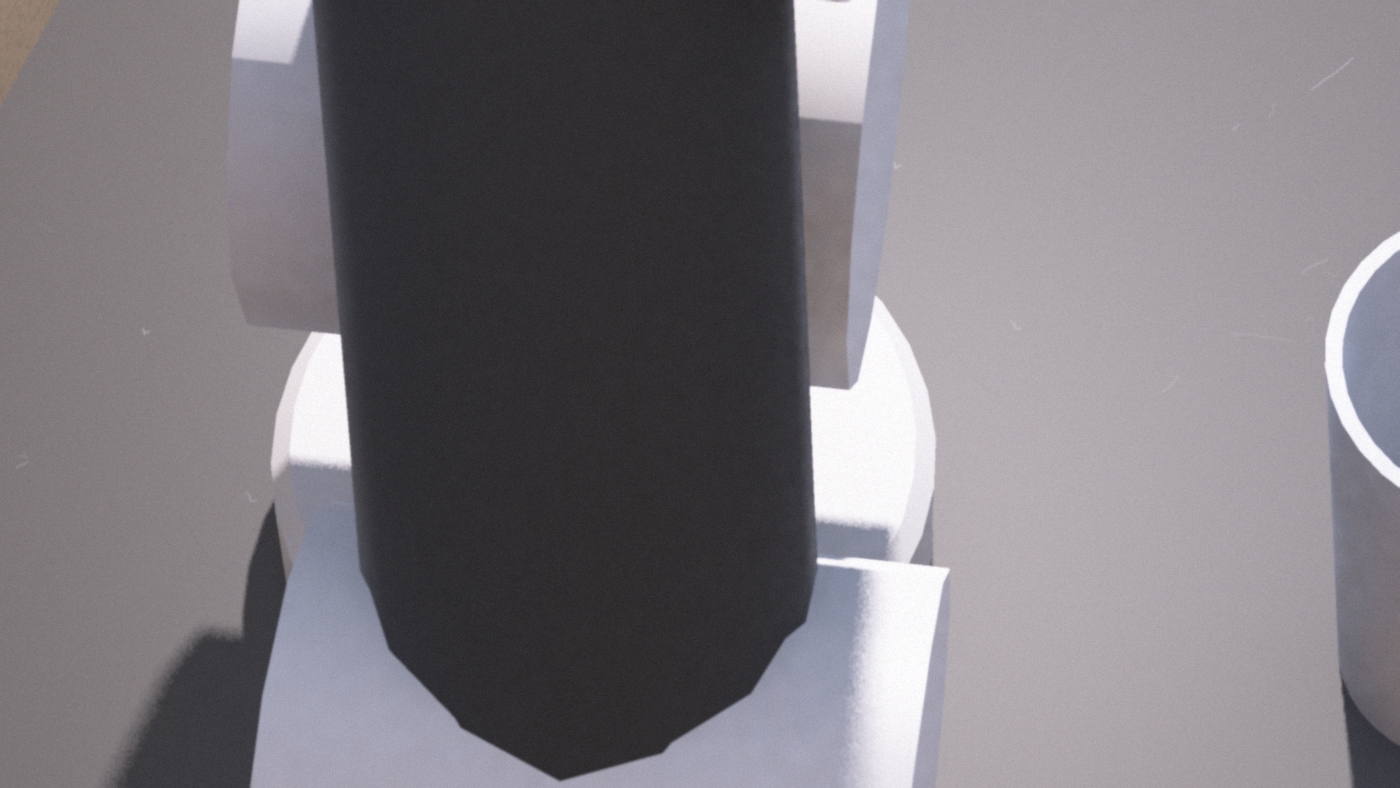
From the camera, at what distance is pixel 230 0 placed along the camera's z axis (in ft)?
3.856

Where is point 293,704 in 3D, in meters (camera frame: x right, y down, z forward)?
(-0.068, 0.052, 0.896)

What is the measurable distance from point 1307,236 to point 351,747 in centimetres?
31.9

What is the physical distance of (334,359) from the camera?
108.1 cm

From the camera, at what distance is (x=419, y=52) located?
0.840 m

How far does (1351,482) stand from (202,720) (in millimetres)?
238

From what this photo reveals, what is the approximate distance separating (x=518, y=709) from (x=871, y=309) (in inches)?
5.59

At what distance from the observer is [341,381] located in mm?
1078

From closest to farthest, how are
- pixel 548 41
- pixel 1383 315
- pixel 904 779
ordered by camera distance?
pixel 548 41 < pixel 904 779 < pixel 1383 315

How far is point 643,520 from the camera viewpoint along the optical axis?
2.858 feet

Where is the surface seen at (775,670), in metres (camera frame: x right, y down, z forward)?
(0.013, 0.046, 0.898)

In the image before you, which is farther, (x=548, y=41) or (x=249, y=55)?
(x=249, y=55)

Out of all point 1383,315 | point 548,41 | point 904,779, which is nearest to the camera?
point 548,41

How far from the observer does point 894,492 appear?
106.2cm

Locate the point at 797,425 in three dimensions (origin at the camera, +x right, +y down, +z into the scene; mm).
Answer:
(16, 5, 890)

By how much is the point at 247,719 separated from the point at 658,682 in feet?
0.689

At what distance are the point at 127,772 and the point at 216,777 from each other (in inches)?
0.70

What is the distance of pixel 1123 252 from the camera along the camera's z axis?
1135mm

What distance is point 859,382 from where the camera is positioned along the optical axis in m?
1.076

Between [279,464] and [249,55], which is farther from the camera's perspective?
[279,464]

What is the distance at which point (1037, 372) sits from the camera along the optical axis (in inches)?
44.03

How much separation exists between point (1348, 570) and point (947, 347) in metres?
0.125
